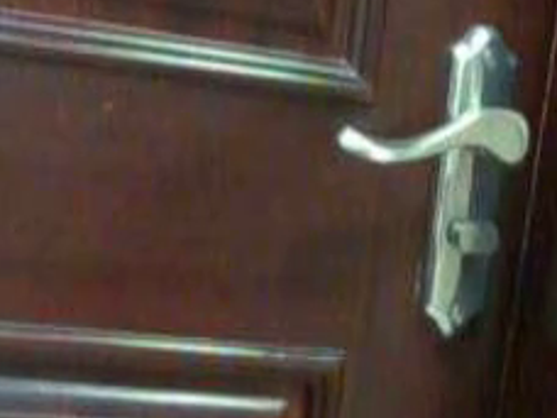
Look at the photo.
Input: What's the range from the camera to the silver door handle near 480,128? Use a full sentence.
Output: The silver door handle near 480,128 has a depth from the camera of 18.0 in.
